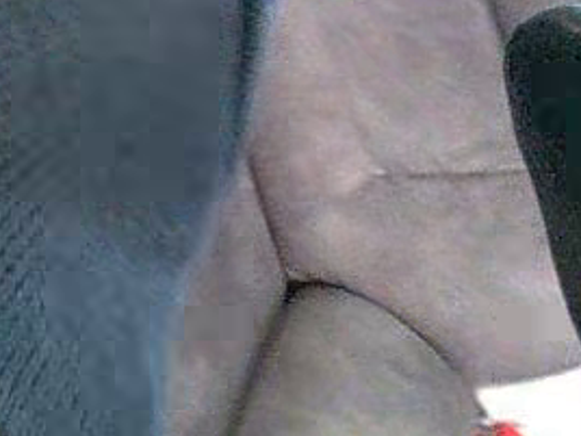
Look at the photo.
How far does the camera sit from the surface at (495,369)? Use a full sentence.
The camera is separated from the surface at (495,369) by 1103 millimeters.
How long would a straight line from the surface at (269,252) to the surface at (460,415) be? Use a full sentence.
The surface at (269,252) and the surface at (460,415) sit about 280 millimeters from each other.
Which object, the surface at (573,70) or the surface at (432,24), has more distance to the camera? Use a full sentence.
Between the surface at (573,70) and the surface at (432,24), the one lying at greater depth is the surface at (432,24).
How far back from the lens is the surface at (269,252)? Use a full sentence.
Measured from the camera, the surface at (269,252) is 991 millimeters away.
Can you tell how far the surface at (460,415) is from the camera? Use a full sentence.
Looking through the camera, the surface at (460,415) is about 1059 millimeters away.
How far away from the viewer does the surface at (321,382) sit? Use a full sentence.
In this image, the depth of the surface at (321,382) is roughly 910 millimeters.
